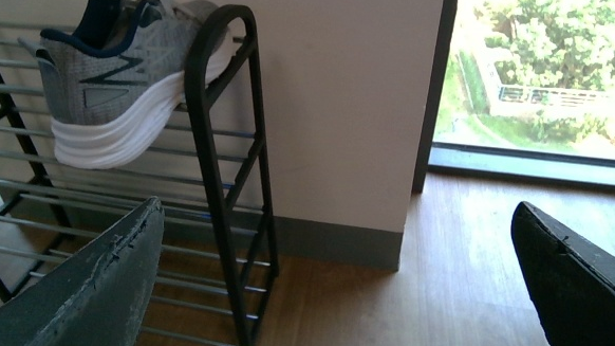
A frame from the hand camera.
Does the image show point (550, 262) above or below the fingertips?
below
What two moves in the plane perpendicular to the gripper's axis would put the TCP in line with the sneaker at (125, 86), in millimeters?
167 mm to the left, 92 mm down
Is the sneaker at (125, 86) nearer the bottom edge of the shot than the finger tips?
no
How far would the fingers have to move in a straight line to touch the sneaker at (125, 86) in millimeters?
roughly 321 mm
